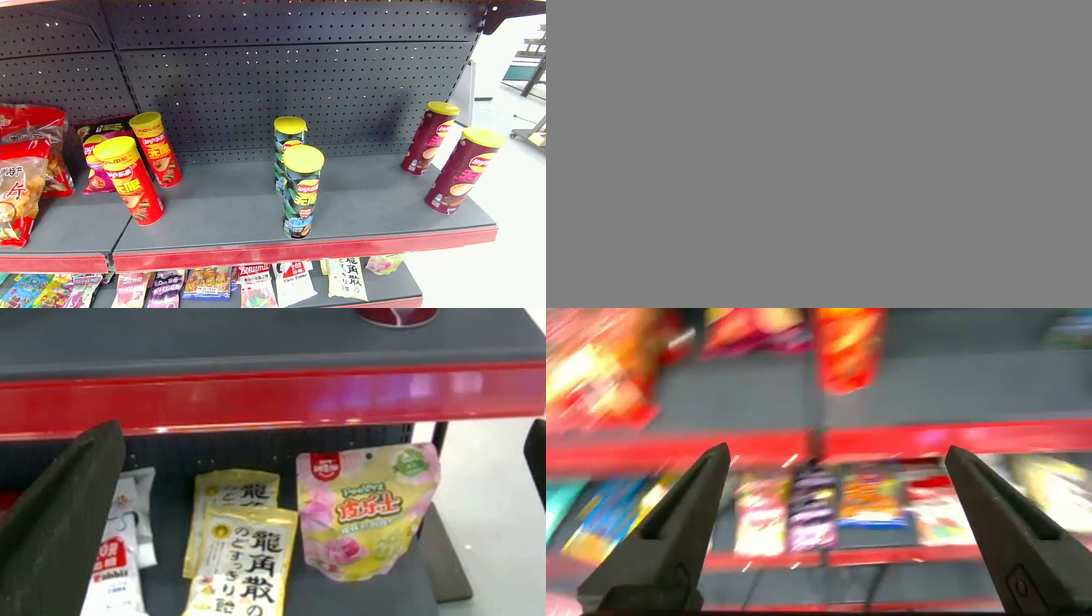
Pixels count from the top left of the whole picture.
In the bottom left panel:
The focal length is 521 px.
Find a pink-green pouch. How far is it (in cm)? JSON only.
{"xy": [371, 508], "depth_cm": 67.6}
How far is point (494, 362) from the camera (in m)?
0.37
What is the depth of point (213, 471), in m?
0.86
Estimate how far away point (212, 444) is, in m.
0.84
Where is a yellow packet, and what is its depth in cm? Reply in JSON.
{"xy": [239, 567], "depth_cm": 73.1}
